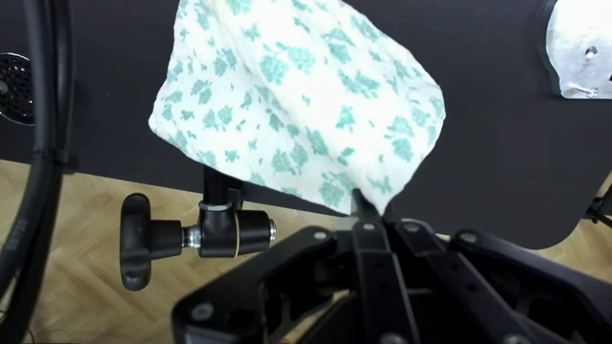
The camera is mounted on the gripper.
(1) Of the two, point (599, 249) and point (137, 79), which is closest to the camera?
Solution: Point (137, 79).
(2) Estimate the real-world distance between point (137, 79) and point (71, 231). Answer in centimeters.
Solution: ~126.9 cm.
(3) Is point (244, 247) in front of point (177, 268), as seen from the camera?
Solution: Yes.
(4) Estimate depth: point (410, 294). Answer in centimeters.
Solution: ~9.7 cm.
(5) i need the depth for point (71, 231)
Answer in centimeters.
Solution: ~143.7 cm.
